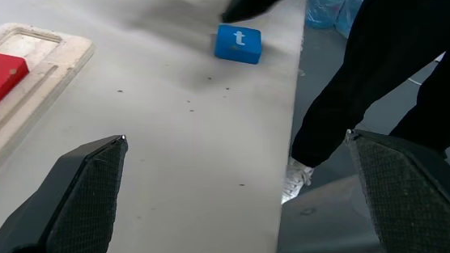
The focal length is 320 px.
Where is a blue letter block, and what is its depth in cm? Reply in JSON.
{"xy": [239, 44], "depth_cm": 21.3}
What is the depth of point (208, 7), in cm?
26.2
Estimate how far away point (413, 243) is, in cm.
7.0
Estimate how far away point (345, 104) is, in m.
0.80
